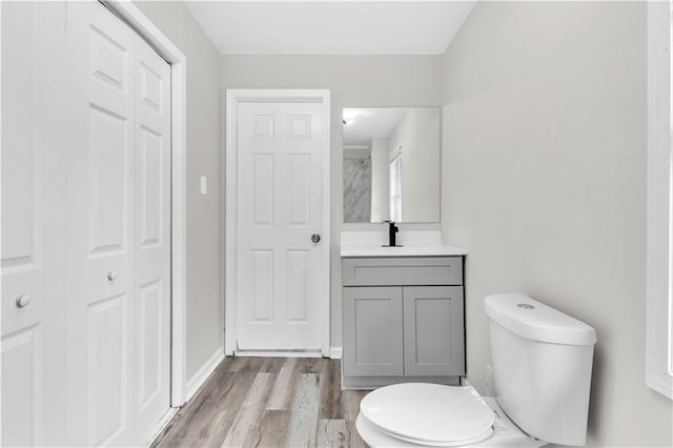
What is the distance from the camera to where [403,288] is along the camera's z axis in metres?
2.32

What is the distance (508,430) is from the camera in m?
1.18

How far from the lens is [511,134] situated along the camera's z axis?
5.56 feet

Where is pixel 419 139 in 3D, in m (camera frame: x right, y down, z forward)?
(0.63, -0.65, 2.84)

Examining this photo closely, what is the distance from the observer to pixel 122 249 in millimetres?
1588

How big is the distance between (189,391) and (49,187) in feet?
4.94

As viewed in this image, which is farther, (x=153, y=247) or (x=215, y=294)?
(x=215, y=294)

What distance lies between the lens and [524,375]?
115cm

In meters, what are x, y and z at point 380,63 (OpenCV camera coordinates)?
(0.34, -1.24, 2.86)

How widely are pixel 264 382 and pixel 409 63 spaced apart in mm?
2531

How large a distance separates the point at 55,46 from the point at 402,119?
2203mm

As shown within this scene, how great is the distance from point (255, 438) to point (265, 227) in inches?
59.3

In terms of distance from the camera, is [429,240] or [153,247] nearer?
[153,247]

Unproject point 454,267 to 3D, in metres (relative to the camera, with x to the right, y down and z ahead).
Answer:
(0.75, 0.28, 2.34)

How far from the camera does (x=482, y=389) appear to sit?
2062 millimetres

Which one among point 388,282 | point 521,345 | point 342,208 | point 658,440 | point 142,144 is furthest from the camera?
point 342,208

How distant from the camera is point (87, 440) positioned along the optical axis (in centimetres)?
135

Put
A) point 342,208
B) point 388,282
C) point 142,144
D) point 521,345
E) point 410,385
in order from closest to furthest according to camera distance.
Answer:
point 521,345, point 410,385, point 142,144, point 388,282, point 342,208

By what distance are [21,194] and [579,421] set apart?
1.75 m

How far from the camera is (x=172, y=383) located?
208 centimetres

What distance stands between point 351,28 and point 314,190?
1155 millimetres

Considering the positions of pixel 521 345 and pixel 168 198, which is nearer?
pixel 521 345

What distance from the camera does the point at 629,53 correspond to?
101 centimetres
